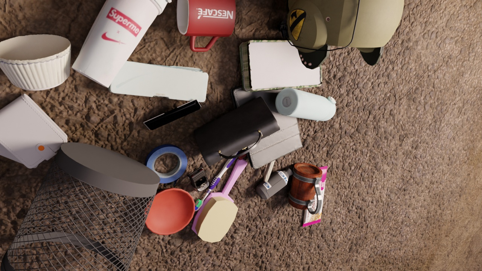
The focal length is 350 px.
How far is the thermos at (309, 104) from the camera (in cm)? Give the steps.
Edge pixels: (275, 99), (335, 111)
True size across the view ≈ 15.3 cm
Size in the image = √((335 - 275)² + (111 - 99)²) = 61 px
Distance from the camera = focal length × true size / size in the image = 350 × 15.3 / 61 = 87.8 cm
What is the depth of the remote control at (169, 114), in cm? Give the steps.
Edge pixels: (146, 126), (199, 103)
True size across the view ≈ 12.3 cm
Size in the image = √((199 - 146)² + (126 - 103)²) = 58 px
Distance from the camera = focal length × true size / size in the image = 350 × 12.3 / 58 = 74.2 cm
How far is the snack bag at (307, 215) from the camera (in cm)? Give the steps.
Edge pixels: (320, 167), (311, 224)
True size across the view ≈ 17.8 cm
Size in the image = √((320 - 311)² + (224 - 167)²) = 58 px
Distance from the camera = focal length × true size / size in the image = 350 × 17.8 / 58 = 107.4 cm
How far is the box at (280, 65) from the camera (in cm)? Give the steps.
Edge pixels: (241, 74), (320, 68)
True size across the view ≈ 18.8 cm
Size in the image = √((320 - 241)² + (74 - 68)²) = 79 px
Distance from the camera = focal length × true size / size in the image = 350 × 18.8 / 79 = 83.3 cm
